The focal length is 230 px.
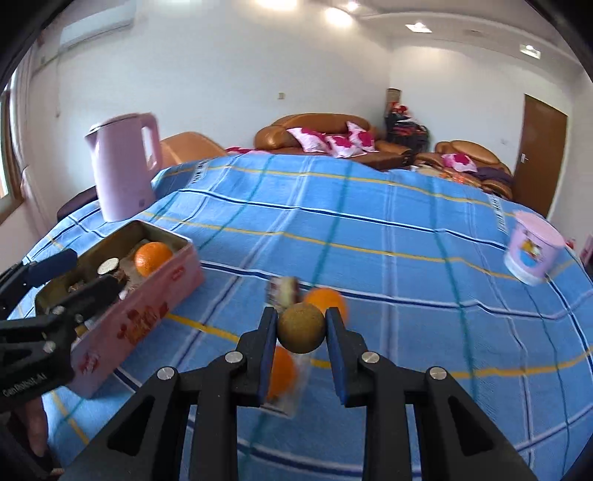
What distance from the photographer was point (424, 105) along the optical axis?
294.8cm

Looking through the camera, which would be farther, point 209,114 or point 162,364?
point 209,114

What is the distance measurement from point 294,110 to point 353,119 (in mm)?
928

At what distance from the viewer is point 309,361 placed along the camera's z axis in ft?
0.526

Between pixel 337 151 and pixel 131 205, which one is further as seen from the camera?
pixel 337 151

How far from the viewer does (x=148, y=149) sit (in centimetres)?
42.1

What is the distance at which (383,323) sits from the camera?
0.185 meters

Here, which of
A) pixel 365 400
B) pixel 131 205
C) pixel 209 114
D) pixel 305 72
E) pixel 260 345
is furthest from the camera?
pixel 305 72

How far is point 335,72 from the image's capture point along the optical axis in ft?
8.160

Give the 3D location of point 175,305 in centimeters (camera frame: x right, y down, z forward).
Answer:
(-12.3, 5.0, 19.9)

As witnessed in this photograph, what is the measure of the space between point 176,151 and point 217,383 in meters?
1.304

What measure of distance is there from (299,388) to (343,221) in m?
0.245

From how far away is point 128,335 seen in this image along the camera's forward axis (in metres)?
0.149

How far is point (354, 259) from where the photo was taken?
0.262m

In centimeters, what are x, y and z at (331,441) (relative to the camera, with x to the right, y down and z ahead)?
(2.1, 12.0, 10.9)

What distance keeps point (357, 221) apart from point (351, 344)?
0.270 m

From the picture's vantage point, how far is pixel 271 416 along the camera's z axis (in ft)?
0.406

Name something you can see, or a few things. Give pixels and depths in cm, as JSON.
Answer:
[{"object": "pink tin box", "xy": [141, 314], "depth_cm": 16.2}, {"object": "round brown fruit", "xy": [301, 327], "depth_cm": 10.8}, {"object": "small wrapped snack", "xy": [283, 289], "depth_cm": 18.4}, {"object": "blue checked tablecloth", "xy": [370, 236], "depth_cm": 30.0}]
